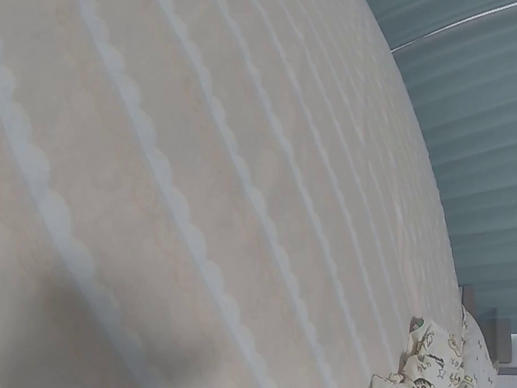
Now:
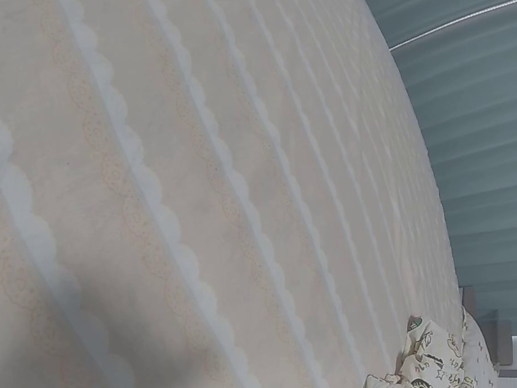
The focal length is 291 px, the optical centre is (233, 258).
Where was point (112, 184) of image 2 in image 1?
[145, 206]
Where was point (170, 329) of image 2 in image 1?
[199, 340]
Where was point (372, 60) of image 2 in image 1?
[376, 65]
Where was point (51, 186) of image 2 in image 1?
[88, 210]
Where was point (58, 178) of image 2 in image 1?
[94, 201]
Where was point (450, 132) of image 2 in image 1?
[451, 133]
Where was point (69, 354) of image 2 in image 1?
[110, 367]
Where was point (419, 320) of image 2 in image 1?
[421, 321]
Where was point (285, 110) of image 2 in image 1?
[297, 124]
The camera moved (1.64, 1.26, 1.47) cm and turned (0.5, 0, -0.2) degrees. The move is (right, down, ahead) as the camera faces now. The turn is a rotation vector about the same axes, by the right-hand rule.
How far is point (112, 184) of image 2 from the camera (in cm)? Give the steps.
Match in image 1: (145, 206)
Lens distortion: too large to triangulate
Depth by eye ≈ 16.4 cm
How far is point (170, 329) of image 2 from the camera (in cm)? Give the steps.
Match in image 1: (199, 340)
Lens distortion: small
Corrected for the turn = (199, 340) rotated by (-0.5, 0, 0.2) degrees = (199, 343)
Parallax in x = 199 - 170 = 29 px
Pixels from centre = 199 - 233 = -34 px
Depth = (focal length · move right - pixels from centre · move ahead) / parallax = (291 · 1.64 - (-34) · 1.47) / 29 = (477.24 - (-49.98)) / 29 = 527.22 / 29 = 18.2 cm
